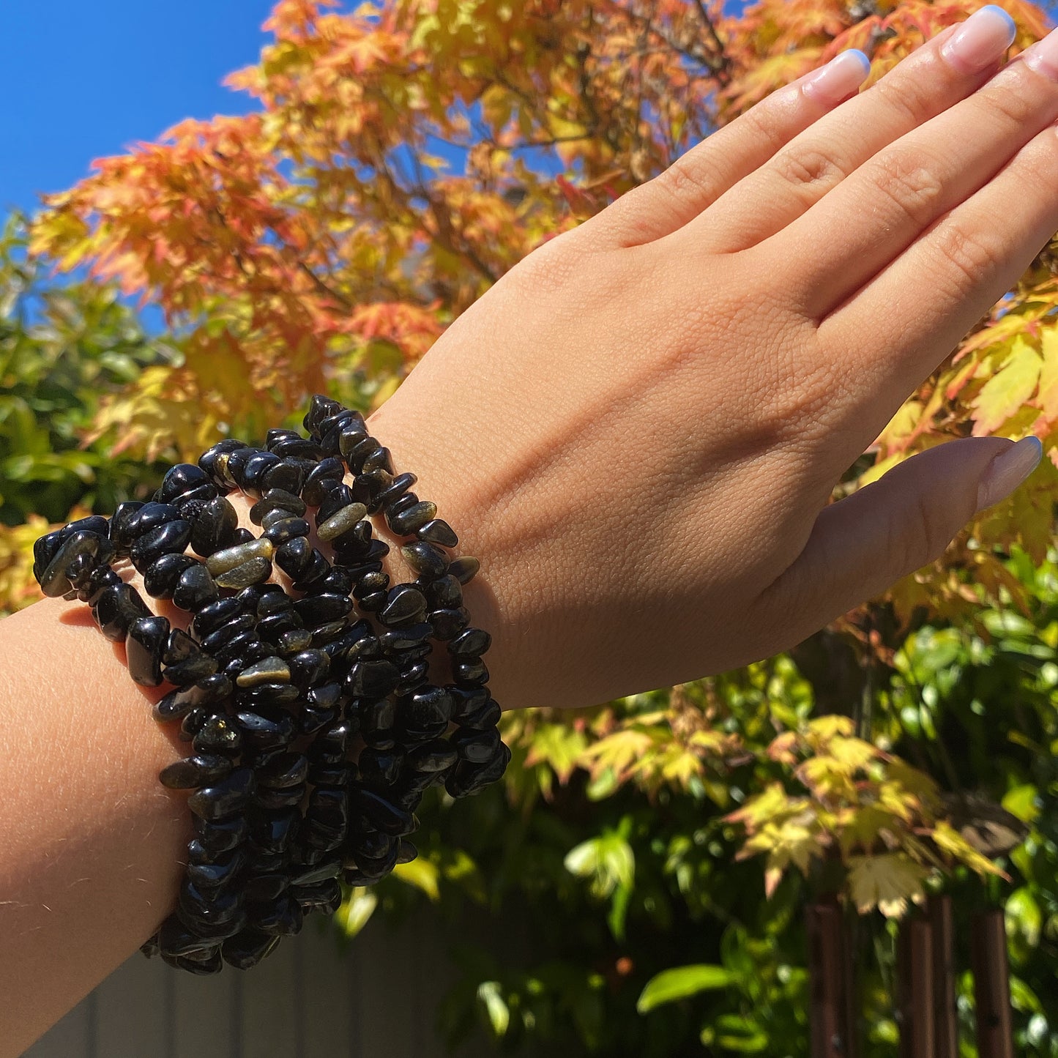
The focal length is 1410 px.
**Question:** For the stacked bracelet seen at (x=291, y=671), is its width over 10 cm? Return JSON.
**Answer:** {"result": false}

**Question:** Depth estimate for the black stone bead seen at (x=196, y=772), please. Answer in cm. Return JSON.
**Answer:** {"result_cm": 25.9}

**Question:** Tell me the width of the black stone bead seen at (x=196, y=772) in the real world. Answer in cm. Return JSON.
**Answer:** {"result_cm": 0.5}

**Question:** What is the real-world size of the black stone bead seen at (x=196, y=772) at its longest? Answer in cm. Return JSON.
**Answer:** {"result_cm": 1.3}

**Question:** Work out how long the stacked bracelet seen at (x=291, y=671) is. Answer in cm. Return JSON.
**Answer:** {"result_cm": 9.7}

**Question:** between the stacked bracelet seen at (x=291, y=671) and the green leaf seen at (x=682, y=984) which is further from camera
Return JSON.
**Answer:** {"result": "green leaf"}

